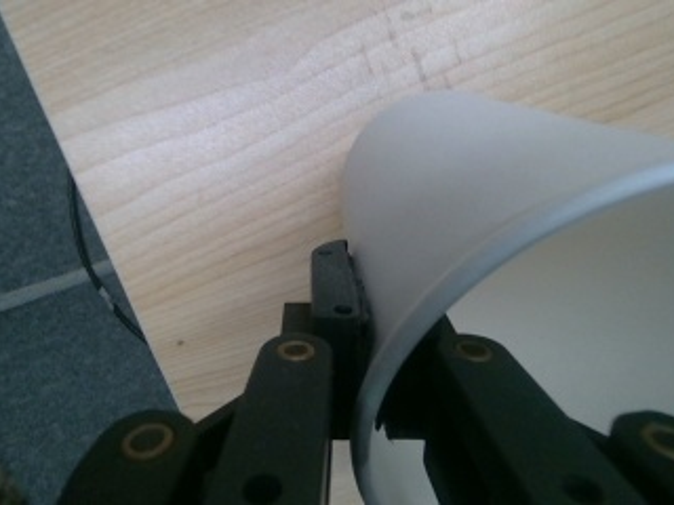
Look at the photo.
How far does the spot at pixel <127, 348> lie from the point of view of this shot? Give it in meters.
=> That's 0.817 m.
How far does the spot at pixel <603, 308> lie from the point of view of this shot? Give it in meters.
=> That's 0.140 m.
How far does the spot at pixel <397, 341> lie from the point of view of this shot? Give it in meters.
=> That's 0.070 m.
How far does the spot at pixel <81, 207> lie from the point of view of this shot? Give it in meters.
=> That's 0.759 m.
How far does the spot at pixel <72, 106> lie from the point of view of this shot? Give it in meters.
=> That's 0.176 m.
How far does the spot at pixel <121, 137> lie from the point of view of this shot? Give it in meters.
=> That's 0.179 m.
